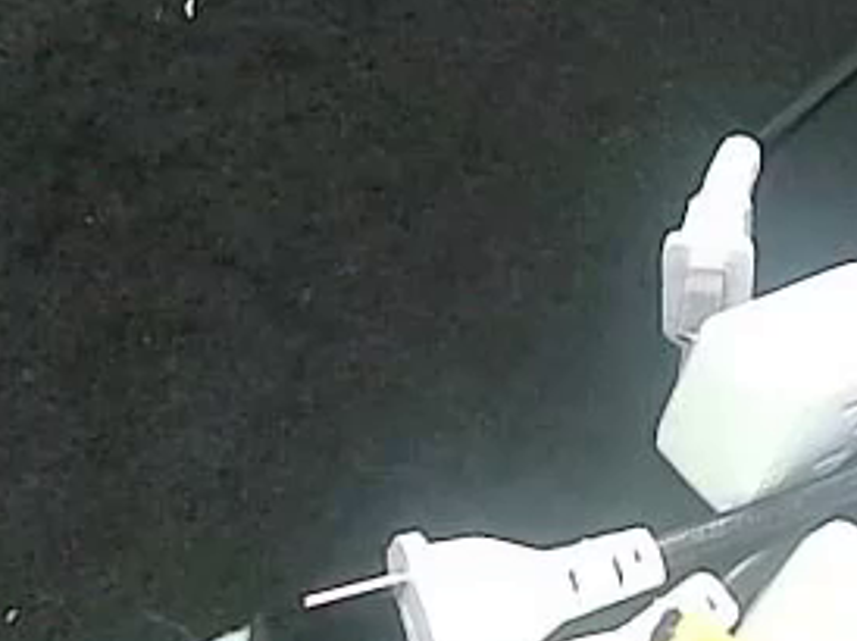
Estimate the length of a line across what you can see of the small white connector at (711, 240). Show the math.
Physical size ≈ 1.4 cm
Endpoints: (665, 237), (752, 243)
Apparent size = √((752 − 665)² + (243 − 237)²) = 87 px
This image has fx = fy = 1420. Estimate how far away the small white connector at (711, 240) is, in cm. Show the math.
Depth = focal length × physical size / apparent size = 1420 × 1.4 / 87 = 22.9 cm
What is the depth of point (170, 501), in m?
0.210
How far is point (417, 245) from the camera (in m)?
0.239
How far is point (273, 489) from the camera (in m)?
0.215
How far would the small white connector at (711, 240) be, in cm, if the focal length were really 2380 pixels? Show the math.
Depth = focal length × physical size / apparent size = 2380 × 1.4 / 87 = 38.3 cm
